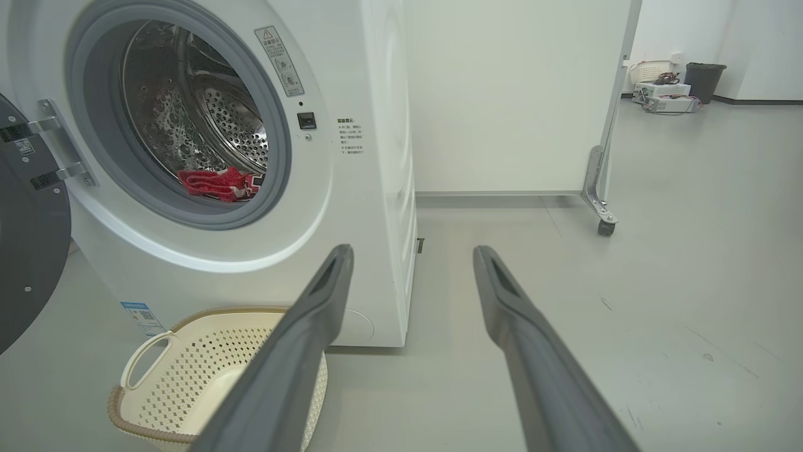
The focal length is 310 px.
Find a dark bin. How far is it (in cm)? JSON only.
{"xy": [704, 82], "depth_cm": 200.8}
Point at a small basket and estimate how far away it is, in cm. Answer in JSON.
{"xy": [650, 73], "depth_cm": 225.2}
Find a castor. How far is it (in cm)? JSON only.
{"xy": [604, 228], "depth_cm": 88.5}
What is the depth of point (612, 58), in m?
0.779
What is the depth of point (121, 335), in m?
0.701
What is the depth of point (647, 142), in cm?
158.2
